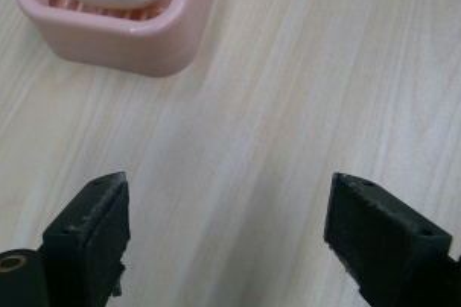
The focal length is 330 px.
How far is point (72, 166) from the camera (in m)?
0.166
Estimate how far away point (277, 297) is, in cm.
14.3
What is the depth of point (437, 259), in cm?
6.7
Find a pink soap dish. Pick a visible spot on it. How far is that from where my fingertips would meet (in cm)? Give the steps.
Where the fingertips would meet: pixel (227, 196), depth ≈ 11.4 cm
Pink soap dish: pixel (142, 41), depth ≈ 14.7 cm
Ahead = object depth - fingertip depth = 14.7 - 11.4 = 3.3 cm
Right of the fingertips ≈ -3.5 cm
Down from the fingertips ≈ -6.7 cm
Total distance = sqrt(ahead^2 + right^2 + down^2) = sqrt(3.3^2 + (-3.5)^2 + (-6.7)^2) = 8.2 cm
